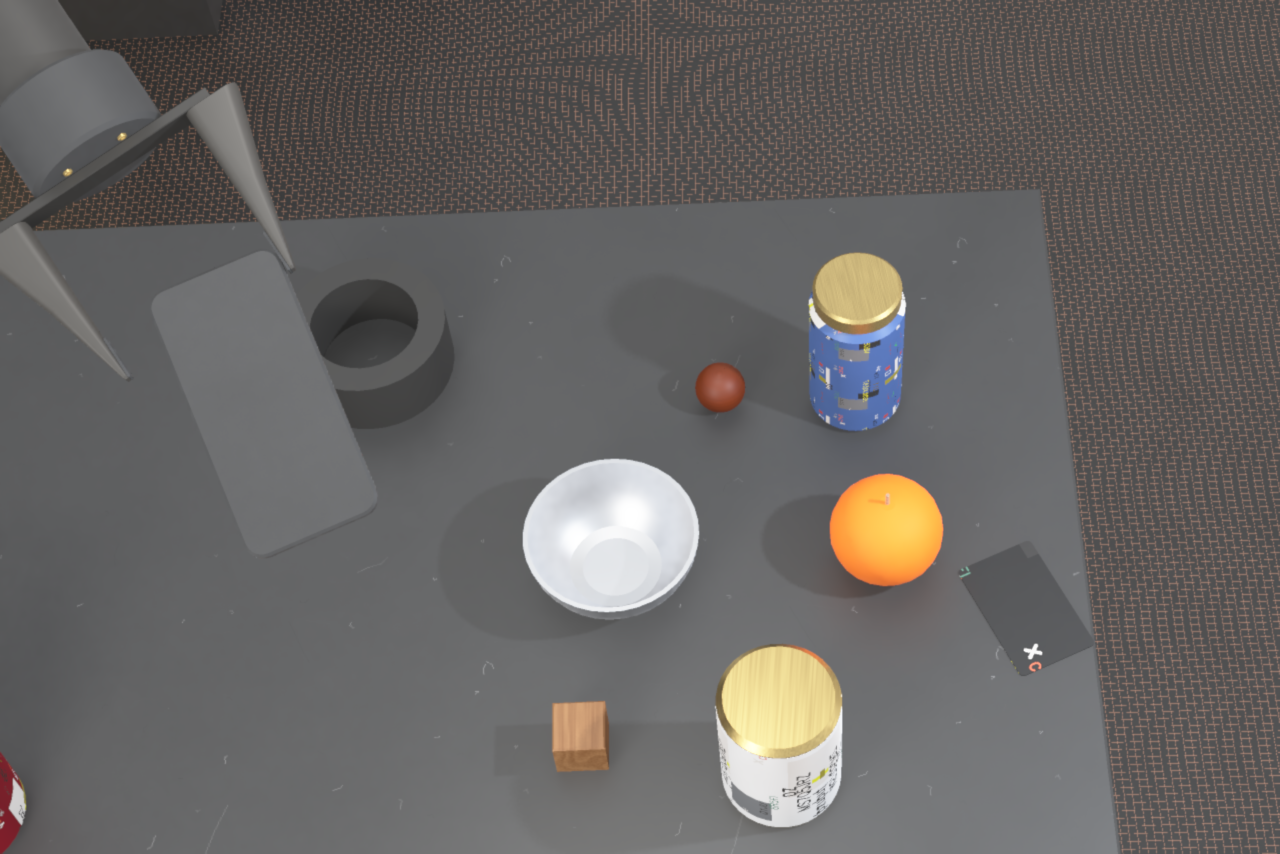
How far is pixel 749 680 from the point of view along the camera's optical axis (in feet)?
4.319

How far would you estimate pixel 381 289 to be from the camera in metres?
1.584

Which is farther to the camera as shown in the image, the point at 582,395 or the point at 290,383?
the point at 582,395

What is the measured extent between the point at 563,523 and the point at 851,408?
0.208 m

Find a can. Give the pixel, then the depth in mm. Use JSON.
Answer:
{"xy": [780, 734], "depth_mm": 1296}

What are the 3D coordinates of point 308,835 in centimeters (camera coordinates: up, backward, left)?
(-25.5, -140.1, 20.7)

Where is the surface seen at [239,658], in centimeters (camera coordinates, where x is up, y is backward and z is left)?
(-15.2, -147.3, 26.3)

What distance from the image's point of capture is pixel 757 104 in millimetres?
2891

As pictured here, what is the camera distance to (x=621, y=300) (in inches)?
63.39

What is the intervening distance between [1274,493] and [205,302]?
1650mm

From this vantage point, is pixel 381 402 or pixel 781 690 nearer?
pixel 781 690

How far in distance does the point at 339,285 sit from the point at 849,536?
0.410 metres

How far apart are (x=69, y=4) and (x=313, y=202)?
1.483 feet

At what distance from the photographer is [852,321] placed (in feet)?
4.689

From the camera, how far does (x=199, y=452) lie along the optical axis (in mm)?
1564

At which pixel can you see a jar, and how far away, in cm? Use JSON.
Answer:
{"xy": [856, 341], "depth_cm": 144.3}

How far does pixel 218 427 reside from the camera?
116.9 cm

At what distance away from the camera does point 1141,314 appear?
2671 mm

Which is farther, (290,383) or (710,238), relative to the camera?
(710,238)
